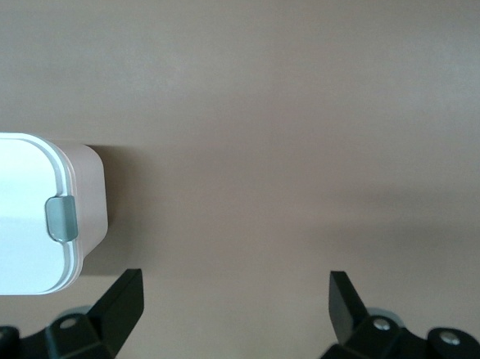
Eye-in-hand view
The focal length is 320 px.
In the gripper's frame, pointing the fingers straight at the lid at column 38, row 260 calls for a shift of 29.7 centimeters to the left and 10.6 centimeters down.
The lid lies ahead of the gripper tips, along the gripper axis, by 26.6 centimeters.
